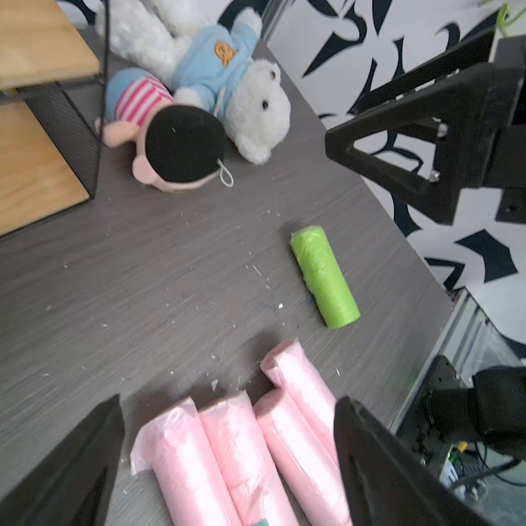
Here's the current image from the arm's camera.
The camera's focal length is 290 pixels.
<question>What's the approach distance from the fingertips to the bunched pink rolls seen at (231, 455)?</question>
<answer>0.10 m</answer>
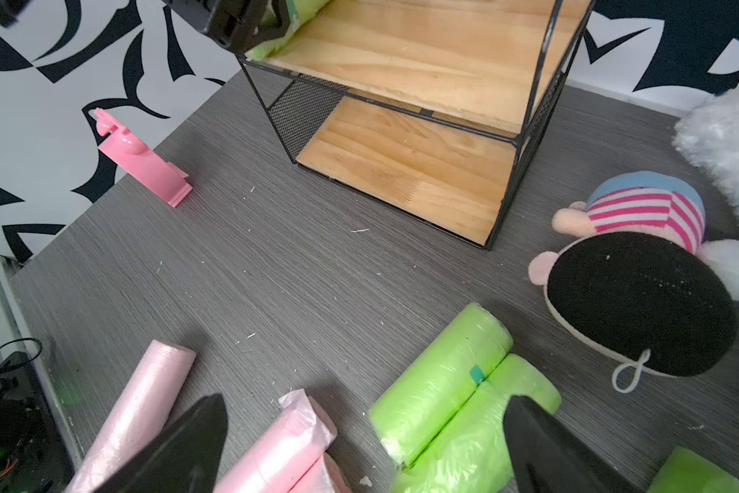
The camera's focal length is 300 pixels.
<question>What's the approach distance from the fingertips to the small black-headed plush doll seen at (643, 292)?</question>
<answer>0.11 m</answer>
